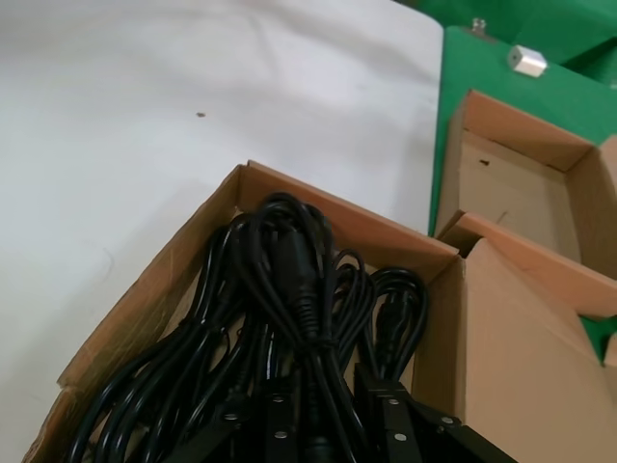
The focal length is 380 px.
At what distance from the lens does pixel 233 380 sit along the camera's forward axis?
0.224 metres

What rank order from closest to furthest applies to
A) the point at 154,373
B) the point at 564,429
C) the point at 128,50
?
the point at 154,373 < the point at 564,429 < the point at 128,50

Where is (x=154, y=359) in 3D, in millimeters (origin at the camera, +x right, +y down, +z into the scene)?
(-84, 68, 203)

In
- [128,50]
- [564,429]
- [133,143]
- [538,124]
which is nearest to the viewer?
[564,429]

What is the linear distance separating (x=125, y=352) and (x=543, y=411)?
0.917 ft

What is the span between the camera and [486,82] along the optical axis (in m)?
0.621

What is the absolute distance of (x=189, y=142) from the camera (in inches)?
14.26

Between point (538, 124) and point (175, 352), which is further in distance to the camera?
point (538, 124)

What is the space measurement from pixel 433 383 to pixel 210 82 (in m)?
0.378

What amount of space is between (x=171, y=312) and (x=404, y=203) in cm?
25.0

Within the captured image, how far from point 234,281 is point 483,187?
0.329 m

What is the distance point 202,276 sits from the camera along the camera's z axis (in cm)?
25.7

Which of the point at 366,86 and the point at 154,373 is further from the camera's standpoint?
the point at 366,86

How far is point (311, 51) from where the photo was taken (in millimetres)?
530

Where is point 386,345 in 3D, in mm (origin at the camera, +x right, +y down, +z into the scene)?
(55, 81, 272)

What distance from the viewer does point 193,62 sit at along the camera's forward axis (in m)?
0.441

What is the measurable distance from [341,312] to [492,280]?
0.129 m

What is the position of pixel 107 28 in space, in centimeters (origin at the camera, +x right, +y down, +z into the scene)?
(-23.8, -24.1, 43.7)

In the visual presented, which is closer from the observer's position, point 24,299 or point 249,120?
point 24,299

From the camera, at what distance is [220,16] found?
0.521m

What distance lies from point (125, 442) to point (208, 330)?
72mm

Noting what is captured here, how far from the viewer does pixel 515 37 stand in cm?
114.1

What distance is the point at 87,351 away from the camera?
18.1cm
